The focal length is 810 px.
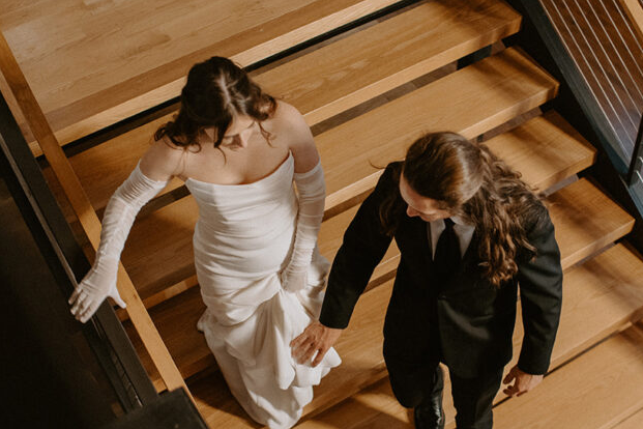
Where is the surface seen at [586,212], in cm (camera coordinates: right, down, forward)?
(106, -1, 316)

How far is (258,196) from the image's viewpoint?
2172mm

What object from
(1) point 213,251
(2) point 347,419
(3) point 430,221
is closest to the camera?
(3) point 430,221

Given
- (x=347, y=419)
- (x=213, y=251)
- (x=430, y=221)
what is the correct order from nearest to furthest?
(x=430, y=221), (x=213, y=251), (x=347, y=419)

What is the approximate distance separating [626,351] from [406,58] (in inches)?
57.0

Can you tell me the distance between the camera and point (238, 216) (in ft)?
7.21

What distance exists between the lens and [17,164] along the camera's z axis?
1.83 meters

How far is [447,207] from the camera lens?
180 centimetres

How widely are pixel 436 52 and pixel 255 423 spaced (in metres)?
1.53

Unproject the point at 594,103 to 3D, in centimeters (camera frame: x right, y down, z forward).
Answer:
(108, -44, 312)

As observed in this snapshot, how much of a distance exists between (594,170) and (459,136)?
5.42 ft

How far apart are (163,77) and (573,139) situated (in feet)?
5.28

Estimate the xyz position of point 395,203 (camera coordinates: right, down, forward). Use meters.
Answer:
(0.18, -0.03, 2.01)

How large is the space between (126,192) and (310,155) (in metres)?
0.49

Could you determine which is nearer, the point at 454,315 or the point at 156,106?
the point at 454,315

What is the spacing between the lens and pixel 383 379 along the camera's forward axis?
2.95m

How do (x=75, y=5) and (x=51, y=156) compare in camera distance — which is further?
(x=75, y=5)

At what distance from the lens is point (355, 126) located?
3.11 metres

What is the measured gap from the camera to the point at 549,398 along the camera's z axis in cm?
300

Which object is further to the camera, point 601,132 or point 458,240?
point 601,132

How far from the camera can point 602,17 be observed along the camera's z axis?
590cm

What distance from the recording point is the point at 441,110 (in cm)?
312

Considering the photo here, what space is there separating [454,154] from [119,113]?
147 cm
